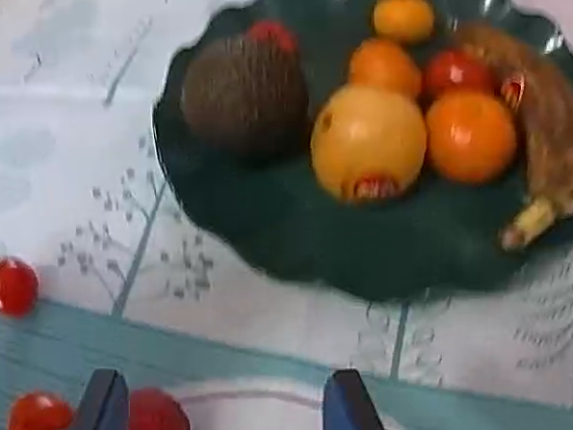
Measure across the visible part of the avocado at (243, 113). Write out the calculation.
Physical span ≈ 5.6 cm
Endpoints: (234, 155), (259, 40)
Apparent span = √((259 - 234)² + (155 - 40)²) = 118 px
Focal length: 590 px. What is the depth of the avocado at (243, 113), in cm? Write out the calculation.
Distance = focal length × physical span / apparent span = 590 × 5.6 / 118 = 28.0 cm
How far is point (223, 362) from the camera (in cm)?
24.7
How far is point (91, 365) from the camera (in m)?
0.256
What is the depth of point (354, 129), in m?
0.241
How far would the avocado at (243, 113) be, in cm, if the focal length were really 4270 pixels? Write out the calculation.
Distance = focal length × physical span / apparent span = 4270 × 5.6 / 118 = 202.6 cm
